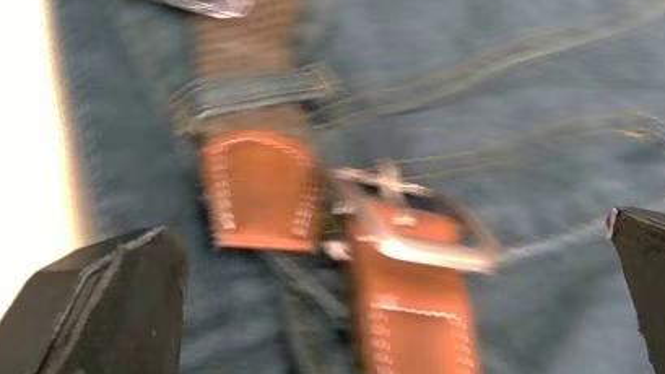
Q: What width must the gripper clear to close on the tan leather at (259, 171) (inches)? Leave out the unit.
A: 1.2
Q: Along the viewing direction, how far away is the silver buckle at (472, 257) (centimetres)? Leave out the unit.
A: 16.8
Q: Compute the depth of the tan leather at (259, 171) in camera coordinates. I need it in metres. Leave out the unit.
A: 0.172
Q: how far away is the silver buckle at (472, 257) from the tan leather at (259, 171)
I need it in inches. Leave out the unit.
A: 2.4
